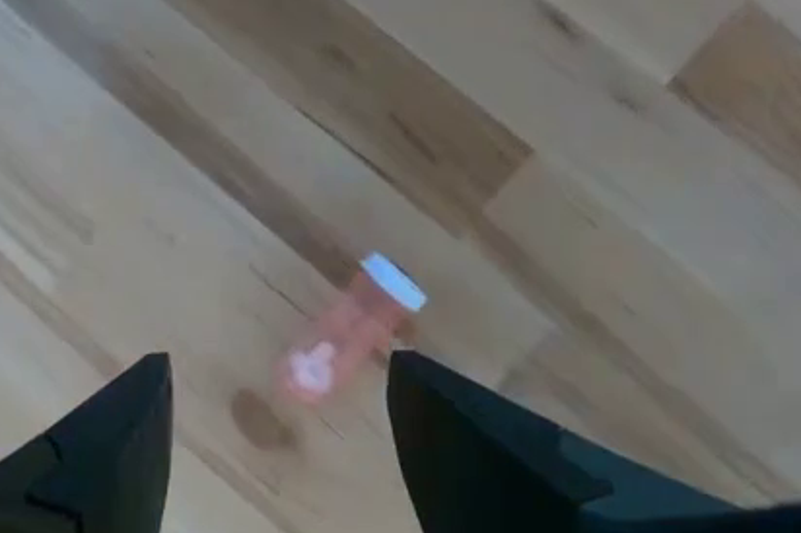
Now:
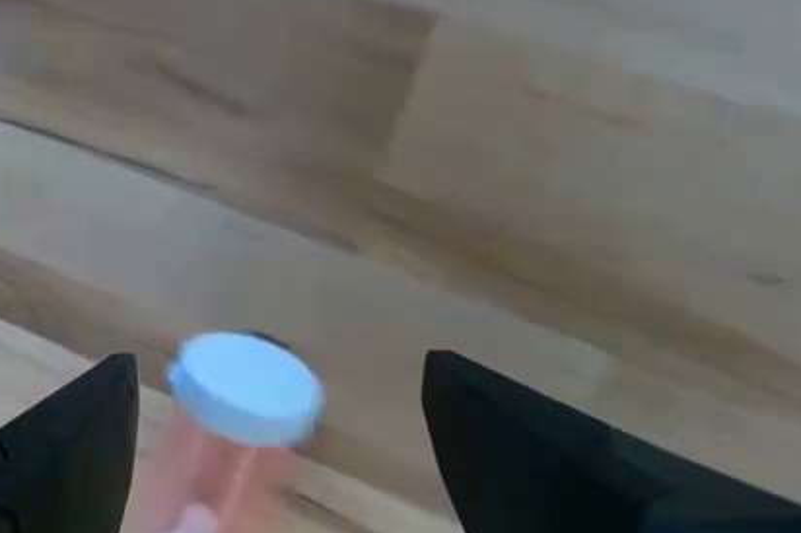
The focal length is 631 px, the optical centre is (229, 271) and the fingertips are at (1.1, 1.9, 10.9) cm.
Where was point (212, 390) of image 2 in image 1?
[370, 275]
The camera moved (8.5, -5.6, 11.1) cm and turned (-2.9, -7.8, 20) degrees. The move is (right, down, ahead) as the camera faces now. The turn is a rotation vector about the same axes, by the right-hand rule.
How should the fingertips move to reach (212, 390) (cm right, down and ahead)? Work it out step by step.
Match in image 1: (370, 275)
Lens distortion: small
Without the rotation = (370, 275) rotated by (2.9, 7.8, -20) degrees = (449, 177)
Disparity in x = 449 - 212 = 237 px
Pixels from centre = 449 - 229 = 220 px
Depth = (focal length · move right - pixels from centre · move ahead) / disparity = (631 · 8.5 - 220 · 11.1) / 237 = (5363.5 - 2442) / 237 = 2921.5 / 237 = 12.3 cm
Right of the camera = (x - centre x) · depth / focal length = (212 - 229) · 12.3 / 631 = -0.3 cm
Down from the camera = (y - centre y) · depth / focal length = (390 - 271) · 12.3 / 631 = 2.3 cm
Offset = (right, down, depth) - fingertips = (-0.3, 2.3, 12.3) - (1.1, 1.9, 10.9) = (-1.4, 0.4, 1.4) cm
If I closed now, would that point be between the fingertips? maybe
